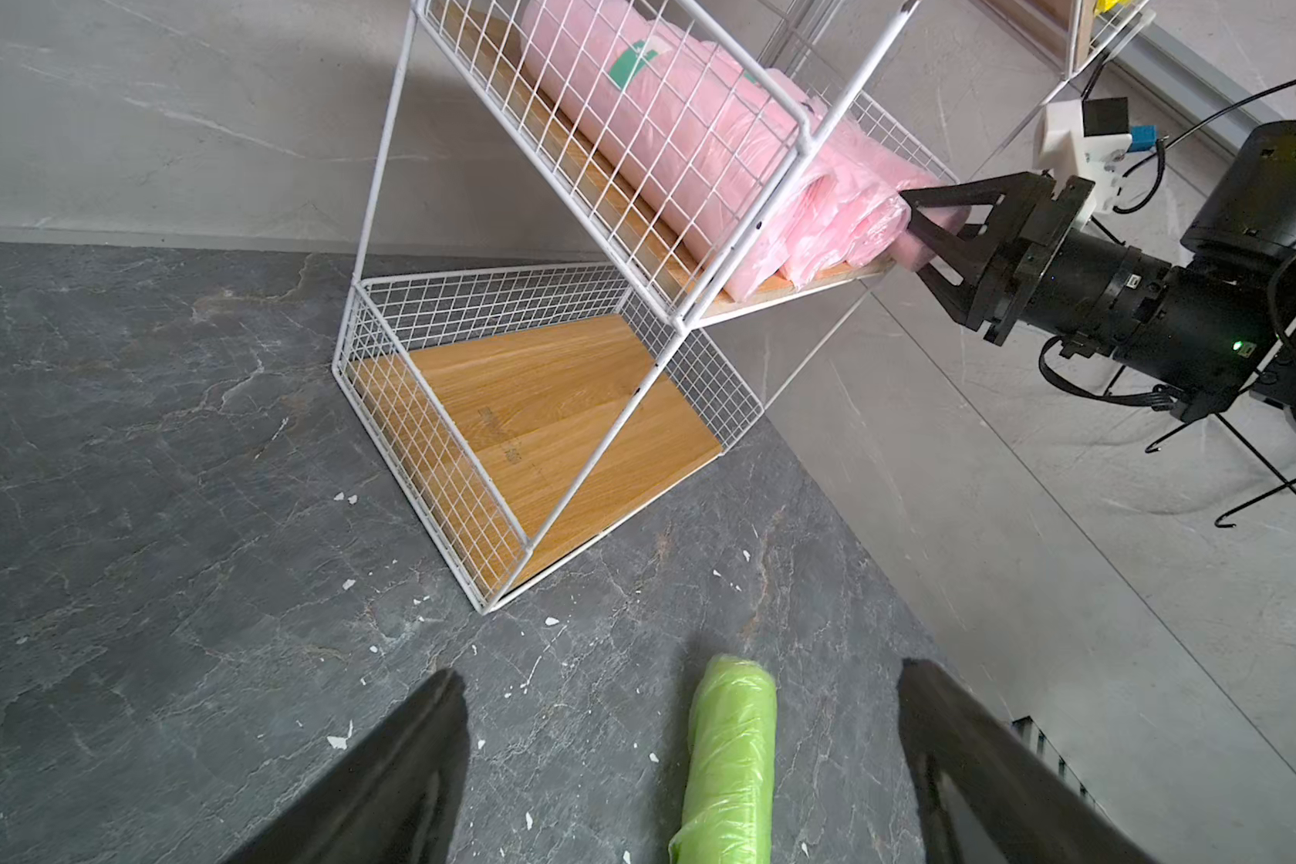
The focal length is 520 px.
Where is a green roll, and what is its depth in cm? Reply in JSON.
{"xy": [721, 843], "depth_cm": 28.3}
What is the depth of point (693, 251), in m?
0.20
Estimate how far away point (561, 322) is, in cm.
54.0
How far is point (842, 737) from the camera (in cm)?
43.0
